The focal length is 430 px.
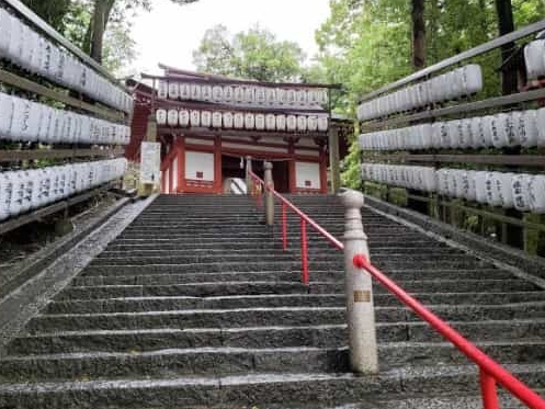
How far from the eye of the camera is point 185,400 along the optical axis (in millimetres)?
2938

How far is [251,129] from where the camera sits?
56.7 ft

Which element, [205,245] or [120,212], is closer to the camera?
[205,245]

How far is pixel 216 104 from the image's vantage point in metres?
17.3

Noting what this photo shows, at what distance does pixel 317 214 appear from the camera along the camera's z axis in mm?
9010

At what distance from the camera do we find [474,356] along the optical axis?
5.25ft

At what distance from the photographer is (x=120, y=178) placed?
10.4m

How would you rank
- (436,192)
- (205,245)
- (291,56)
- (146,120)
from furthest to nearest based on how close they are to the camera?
(291,56) > (146,120) > (436,192) > (205,245)

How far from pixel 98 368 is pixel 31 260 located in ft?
7.82

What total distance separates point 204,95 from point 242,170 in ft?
13.9

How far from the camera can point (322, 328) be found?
12.2ft

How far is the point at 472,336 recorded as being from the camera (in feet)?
13.0

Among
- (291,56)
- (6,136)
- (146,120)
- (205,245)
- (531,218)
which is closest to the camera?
(6,136)

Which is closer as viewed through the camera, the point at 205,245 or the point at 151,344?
the point at 151,344

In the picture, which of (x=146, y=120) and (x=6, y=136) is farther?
(x=146, y=120)

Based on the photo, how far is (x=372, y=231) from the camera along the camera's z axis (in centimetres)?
768

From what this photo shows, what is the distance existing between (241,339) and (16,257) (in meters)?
3.39

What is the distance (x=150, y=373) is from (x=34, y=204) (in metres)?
3.25

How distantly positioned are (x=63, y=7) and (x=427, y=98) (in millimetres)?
6910

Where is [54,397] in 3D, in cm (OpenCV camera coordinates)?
(-144, 127, 283)

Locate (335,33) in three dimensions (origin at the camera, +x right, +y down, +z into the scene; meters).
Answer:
(3.35, -9.19, 22.70)

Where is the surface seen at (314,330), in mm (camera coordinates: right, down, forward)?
(356, 1079, 3713)

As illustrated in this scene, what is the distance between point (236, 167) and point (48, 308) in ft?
53.8
